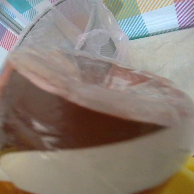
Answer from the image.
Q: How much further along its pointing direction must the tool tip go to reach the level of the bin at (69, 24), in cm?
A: Still 39.9 cm.
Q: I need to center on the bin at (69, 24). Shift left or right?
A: Hmm, left.
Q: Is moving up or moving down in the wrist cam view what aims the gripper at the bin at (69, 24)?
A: Up.
